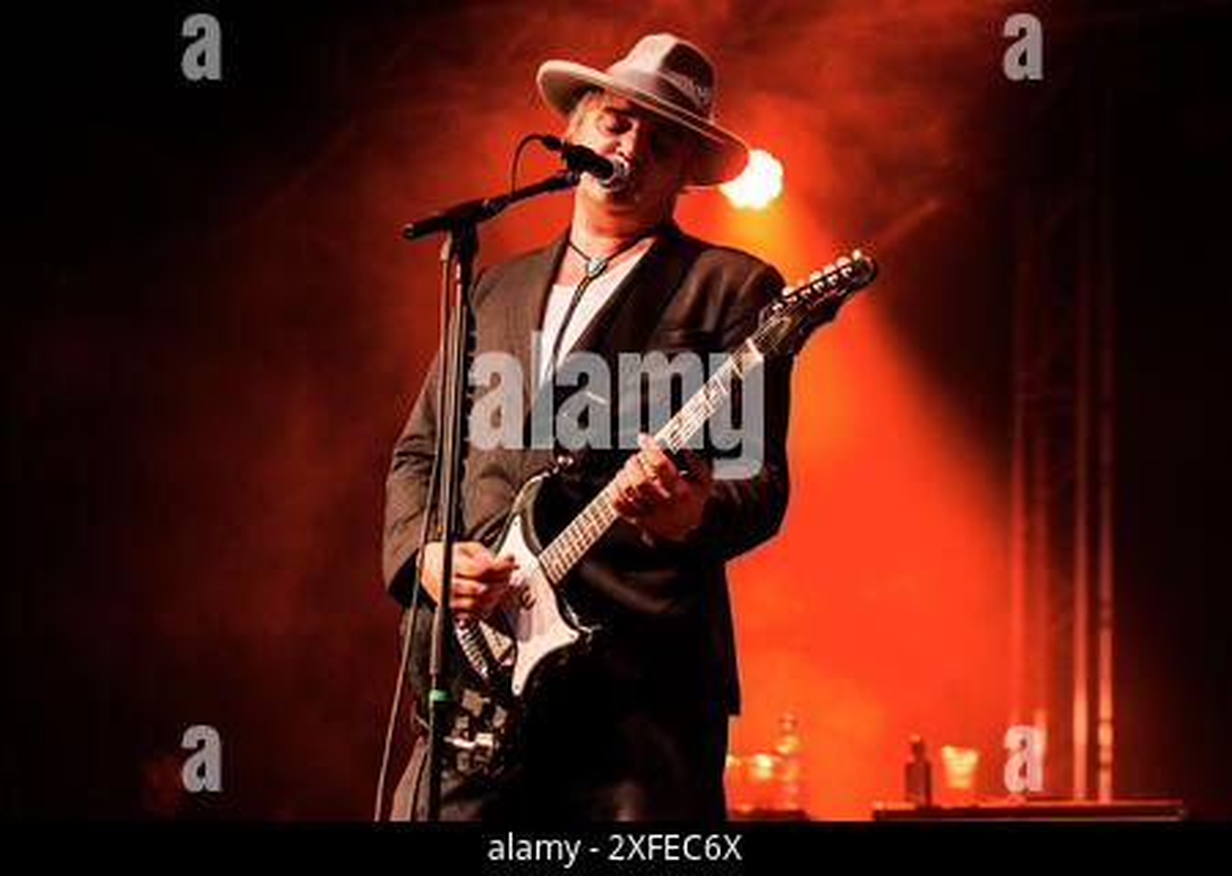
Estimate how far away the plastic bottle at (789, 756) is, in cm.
659.0
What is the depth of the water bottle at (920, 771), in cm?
595.7
